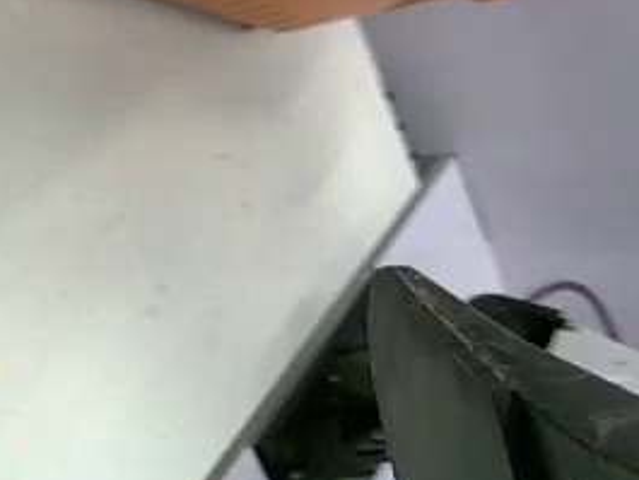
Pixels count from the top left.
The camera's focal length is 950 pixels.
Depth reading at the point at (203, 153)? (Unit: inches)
22.7 inches
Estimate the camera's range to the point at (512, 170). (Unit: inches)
34.0 inches
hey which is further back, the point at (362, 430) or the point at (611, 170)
the point at (611, 170)
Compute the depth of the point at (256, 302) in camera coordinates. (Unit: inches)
23.9 inches
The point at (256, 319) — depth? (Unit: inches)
23.8 inches
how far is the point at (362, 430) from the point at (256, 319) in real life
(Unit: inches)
4.5 inches
